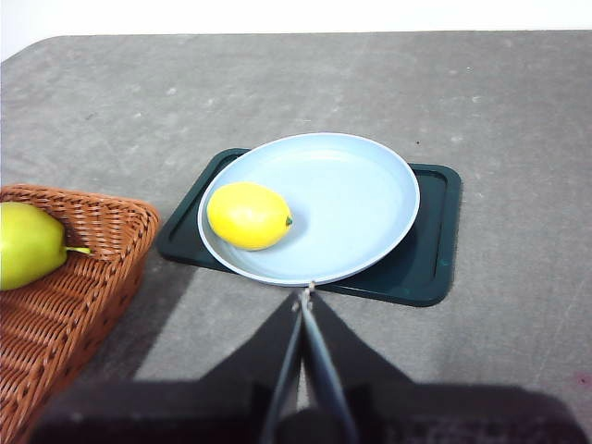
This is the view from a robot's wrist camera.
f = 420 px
To slide the lemon until it touches the green apple, which way, left or right, must the lemon be pushed as seen in the image?
a. right
b. left

b. left

With x increasing to the right across the image, is the x-coordinate of the green apple less than that of the lemon?
a. yes
b. no

a. yes

If a crop mistakenly cut the part of the dark tray at pixel (x=413, y=275) out of the photo, which half was removed, right or left?
a. right
b. left

a. right

